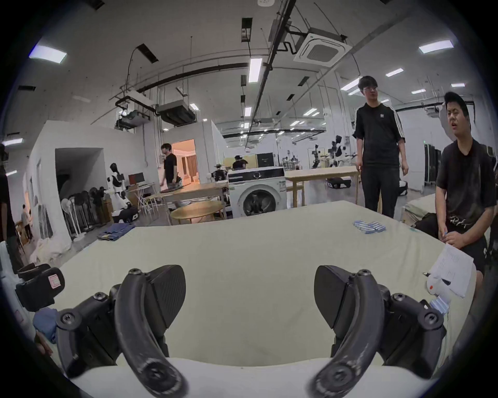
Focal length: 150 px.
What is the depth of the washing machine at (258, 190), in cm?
155.4
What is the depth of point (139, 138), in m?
4.786
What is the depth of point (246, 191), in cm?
147.6
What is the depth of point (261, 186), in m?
1.471
